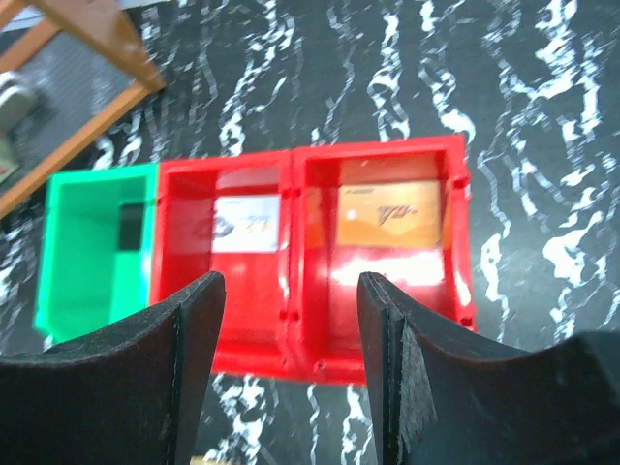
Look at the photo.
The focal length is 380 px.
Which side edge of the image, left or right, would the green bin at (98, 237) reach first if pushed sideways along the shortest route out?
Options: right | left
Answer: left
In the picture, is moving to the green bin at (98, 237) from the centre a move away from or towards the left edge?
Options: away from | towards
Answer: towards
